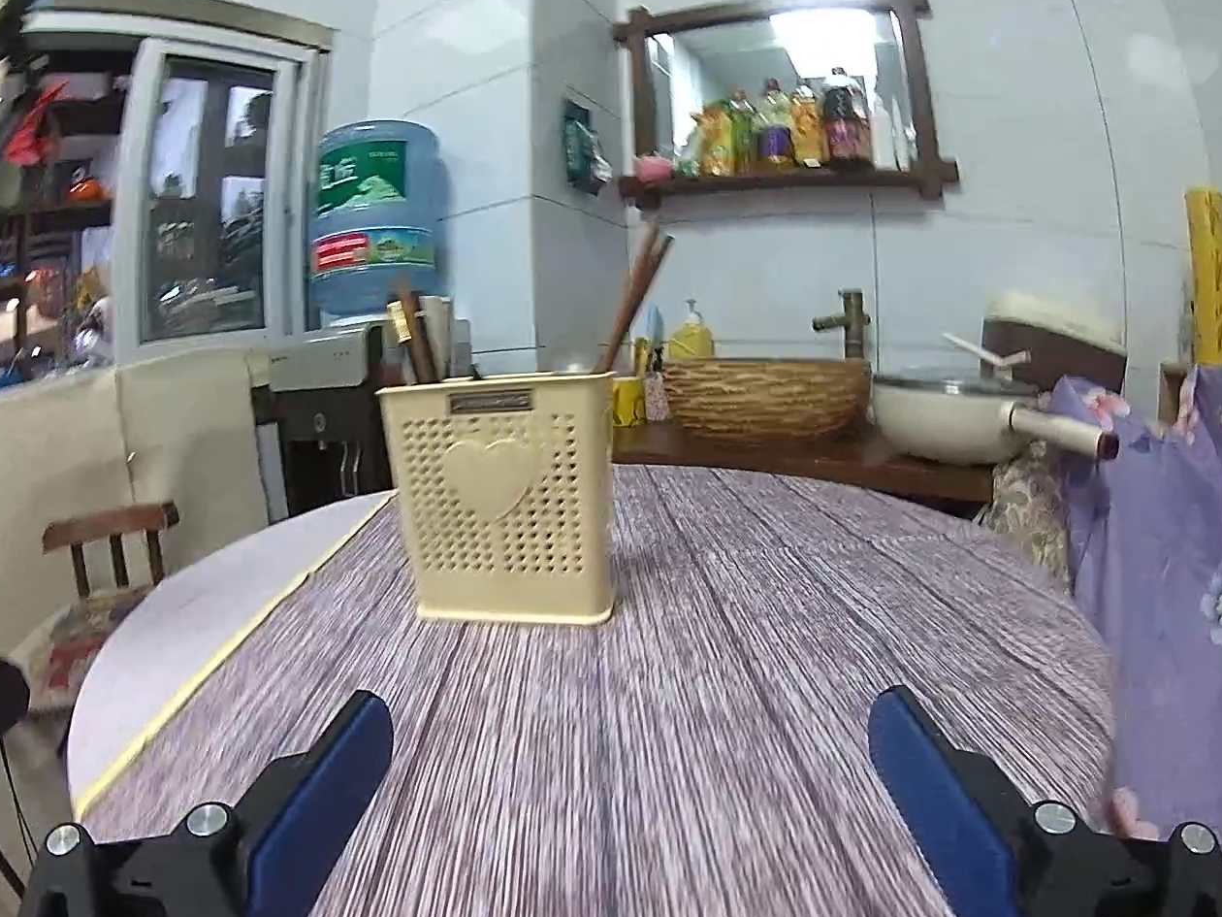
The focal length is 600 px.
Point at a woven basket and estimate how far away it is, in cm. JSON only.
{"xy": [727, 398], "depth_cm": 91.9}
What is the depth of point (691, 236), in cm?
127.7
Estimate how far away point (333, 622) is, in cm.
37.4
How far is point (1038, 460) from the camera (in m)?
0.716
